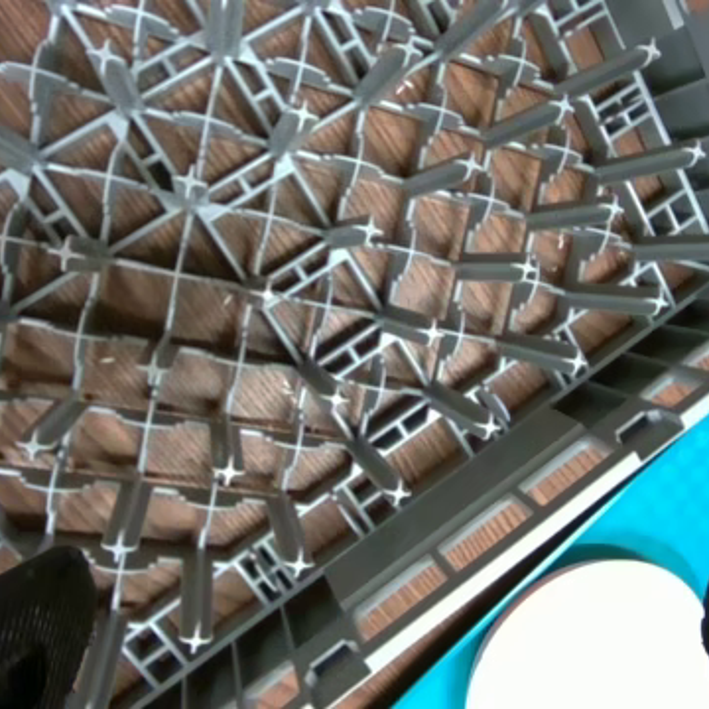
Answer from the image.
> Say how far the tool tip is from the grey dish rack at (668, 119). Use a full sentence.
The gap between the jaw tips and the grey dish rack is about 370 millimetres.
